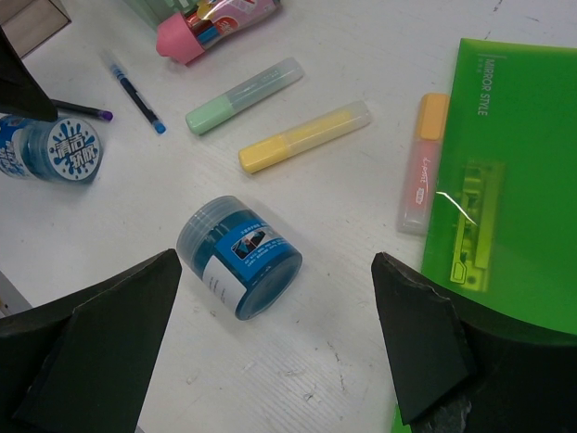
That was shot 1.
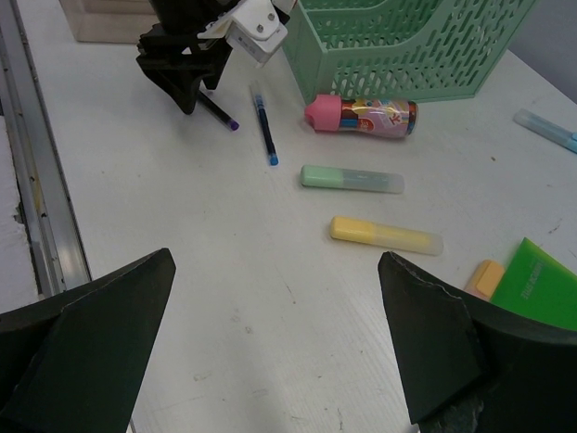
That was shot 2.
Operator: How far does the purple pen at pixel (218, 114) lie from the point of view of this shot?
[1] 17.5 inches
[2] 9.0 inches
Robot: [1] 17.5 inches
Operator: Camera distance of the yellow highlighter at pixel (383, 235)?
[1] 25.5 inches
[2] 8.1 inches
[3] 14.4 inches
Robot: [3] 14.4 inches
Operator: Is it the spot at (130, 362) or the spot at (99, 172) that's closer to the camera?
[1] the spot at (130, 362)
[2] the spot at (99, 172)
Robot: [1] the spot at (130, 362)
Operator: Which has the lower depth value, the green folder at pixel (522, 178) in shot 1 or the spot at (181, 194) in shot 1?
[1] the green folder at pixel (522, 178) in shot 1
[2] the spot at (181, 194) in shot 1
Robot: [1] the green folder at pixel (522, 178) in shot 1
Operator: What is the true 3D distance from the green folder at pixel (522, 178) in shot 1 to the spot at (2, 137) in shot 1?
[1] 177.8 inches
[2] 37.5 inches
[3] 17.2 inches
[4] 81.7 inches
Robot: [3] 17.2 inches
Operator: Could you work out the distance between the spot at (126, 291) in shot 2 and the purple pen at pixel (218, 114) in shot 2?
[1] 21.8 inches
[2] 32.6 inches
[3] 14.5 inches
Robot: [3] 14.5 inches
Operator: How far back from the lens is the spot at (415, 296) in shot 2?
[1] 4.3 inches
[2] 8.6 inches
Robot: [1] 4.3 inches
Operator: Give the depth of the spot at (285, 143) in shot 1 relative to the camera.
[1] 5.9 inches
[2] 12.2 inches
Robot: [2] 12.2 inches
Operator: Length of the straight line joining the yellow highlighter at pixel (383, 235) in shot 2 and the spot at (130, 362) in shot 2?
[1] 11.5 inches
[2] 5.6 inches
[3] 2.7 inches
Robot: [1] 11.5 inches
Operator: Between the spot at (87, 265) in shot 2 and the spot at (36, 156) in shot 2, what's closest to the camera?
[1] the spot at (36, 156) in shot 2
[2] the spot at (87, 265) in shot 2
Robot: [2] the spot at (87, 265) in shot 2
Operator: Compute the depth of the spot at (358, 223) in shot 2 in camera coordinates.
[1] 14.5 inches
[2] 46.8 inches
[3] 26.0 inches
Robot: [1] 14.5 inches
